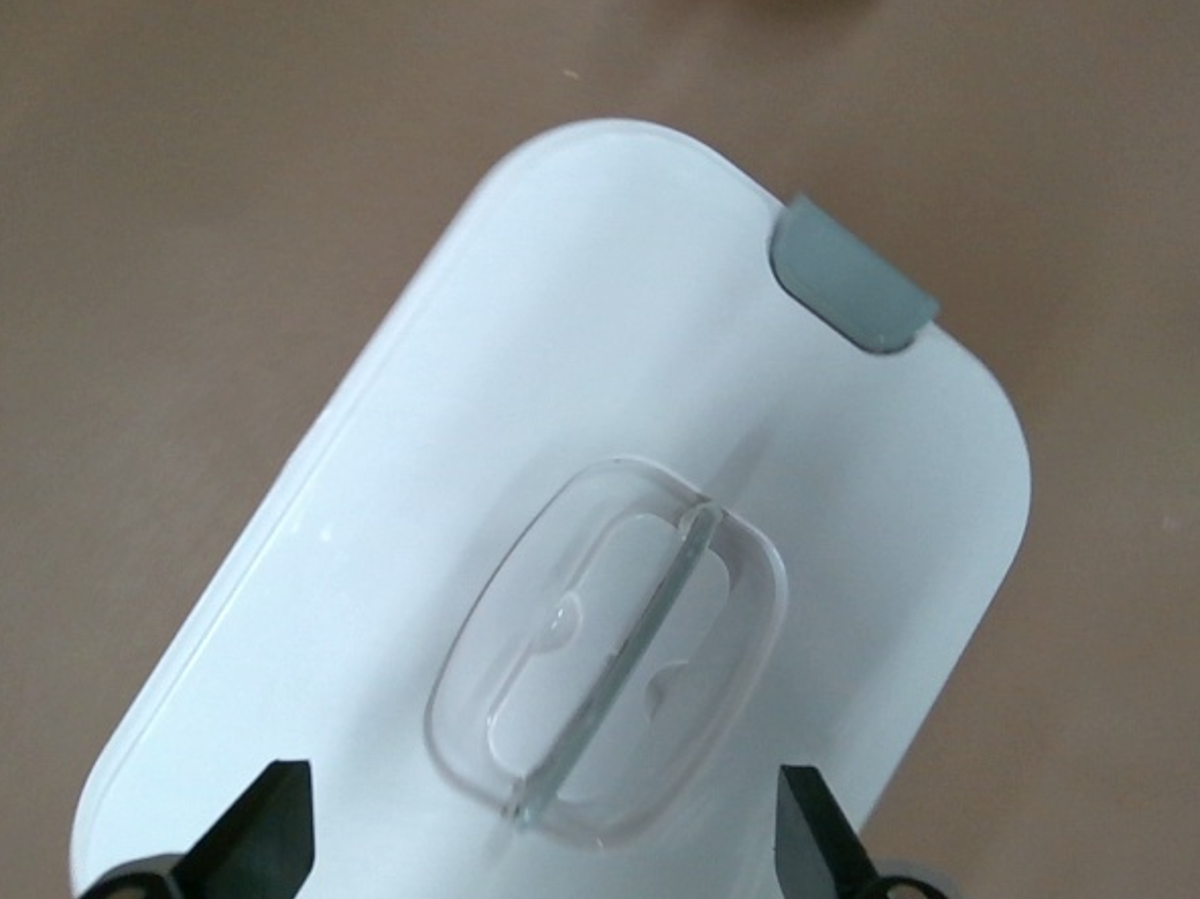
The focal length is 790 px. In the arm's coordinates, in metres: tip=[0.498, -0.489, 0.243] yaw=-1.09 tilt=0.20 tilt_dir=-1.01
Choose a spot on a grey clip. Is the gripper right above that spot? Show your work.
Grey clip: at (823, 264)
Where the gripper would land: (506, 651)
Gap right in the image ≈ 0.119 m
Gap up in the image ≈ 0.132 m
Image right, in the arm's axes = (cos(yaw), sin(yaw)) = (cos(-1.09), sin(-1.09)) = (0.462, -0.887)
Image up, in the arm's axes = (-sin(yaw), cos(yaw)) = (0.887, 0.462)
Move = gap right × image right + gap up × image up = 0.119 × (0.462, -0.887) + 0.132 × (0.887, 0.462) = (0.172, -0.045) m
Target = tip + move = (0.498, -0.489) + (0.172, -0.045) = (0.670, -0.534) m
Length of the move = √(0.172² + (-0.045)²) = 0.178 m
Lined up (within 0.02 m)? 0.178 ≥ 0.02, so no
